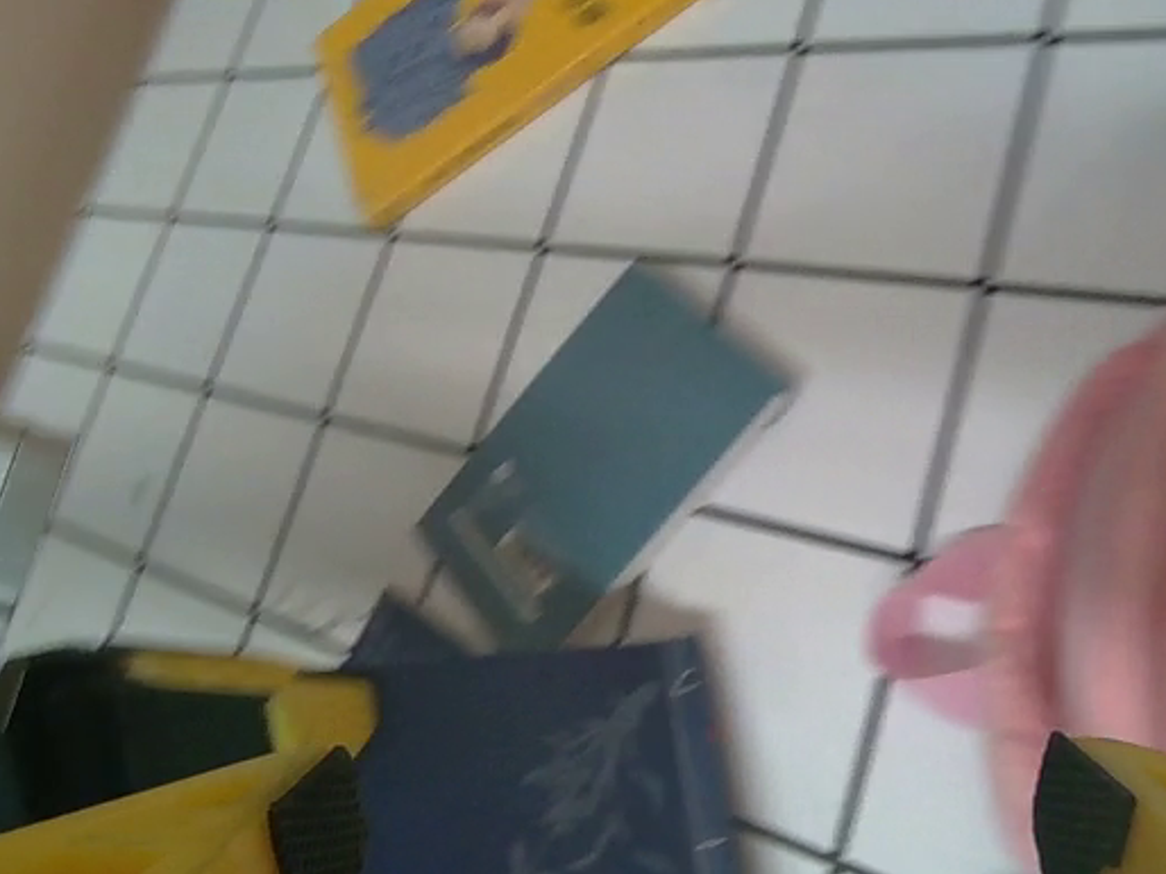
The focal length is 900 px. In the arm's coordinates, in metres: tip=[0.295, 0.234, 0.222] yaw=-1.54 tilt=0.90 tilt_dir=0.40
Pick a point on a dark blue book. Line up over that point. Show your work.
Dark blue book: at (545, 797)
Going straight down, the gripper lands at: (988, 787)
Offset right in the image ≈ -0.133 m
Offset up in the image ≈ -0.001 m
Image right, in the arm's axes = (cos(yaw), sin(yaw)) = (cos(-1.54), sin(-1.54)) = (0.031, -1.000)
Image up, in the arm's axes = (-sin(yaw), cos(yaw)) = (1.000, 0.031)
Move = offset right × image right + offset up × image up = -0.133 × (0.031, -1.000) + (-0.001) × (1.000, 0.031) = (-0.005, 0.133) m
Target = tip + move = (0.295, 0.234) + (-0.005, 0.133) = (0.290, 0.367) m
Distance to move = √((-0.005)² + 0.133²) = 0.133 m
Lined up before moving (within 0.02 m)? 0.133 ≥ 0.02, so no
